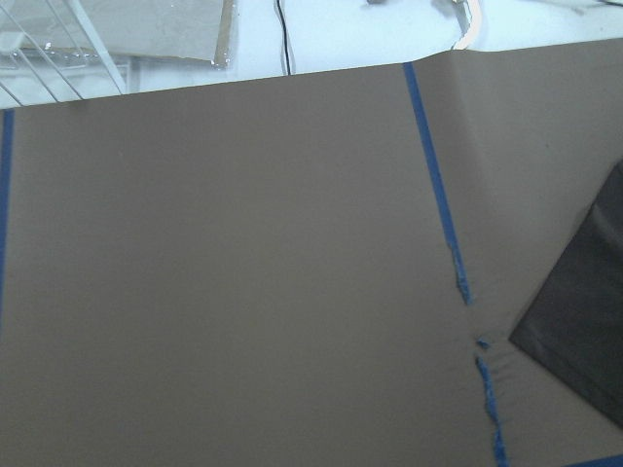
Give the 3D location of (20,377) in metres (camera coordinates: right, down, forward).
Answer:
(-0.241, 0.117, 0.373)

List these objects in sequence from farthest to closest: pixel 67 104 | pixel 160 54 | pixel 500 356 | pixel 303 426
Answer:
1. pixel 160 54
2. pixel 67 104
3. pixel 500 356
4. pixel 303 426

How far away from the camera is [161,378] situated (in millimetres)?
377

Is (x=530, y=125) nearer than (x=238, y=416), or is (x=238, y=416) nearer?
(x=238, y=416)

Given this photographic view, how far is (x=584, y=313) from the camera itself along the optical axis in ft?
1.343

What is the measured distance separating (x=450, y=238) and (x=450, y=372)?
12.0cm

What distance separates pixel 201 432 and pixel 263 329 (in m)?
0.095

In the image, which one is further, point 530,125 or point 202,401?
point 530,125

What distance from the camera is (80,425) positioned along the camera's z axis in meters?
0.364

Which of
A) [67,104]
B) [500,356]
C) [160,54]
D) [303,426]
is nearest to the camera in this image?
[303,426]

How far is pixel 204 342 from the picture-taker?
0.387m

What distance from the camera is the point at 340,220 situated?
425mm

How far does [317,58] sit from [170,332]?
15.72 inches

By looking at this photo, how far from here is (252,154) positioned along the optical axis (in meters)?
0.440

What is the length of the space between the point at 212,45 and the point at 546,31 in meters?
0.455

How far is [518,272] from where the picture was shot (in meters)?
0.418

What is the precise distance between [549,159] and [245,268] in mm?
319

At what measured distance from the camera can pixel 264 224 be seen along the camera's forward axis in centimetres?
42.0

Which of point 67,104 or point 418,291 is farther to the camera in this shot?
point 67,104

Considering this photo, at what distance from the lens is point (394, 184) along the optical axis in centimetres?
43.8

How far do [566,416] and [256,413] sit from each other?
26.1 centimetres

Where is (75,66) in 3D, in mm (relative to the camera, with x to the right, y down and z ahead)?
(-290, -208, 553)

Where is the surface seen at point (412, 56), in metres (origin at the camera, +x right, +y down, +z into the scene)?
(0.133, -0.239, 0.602)
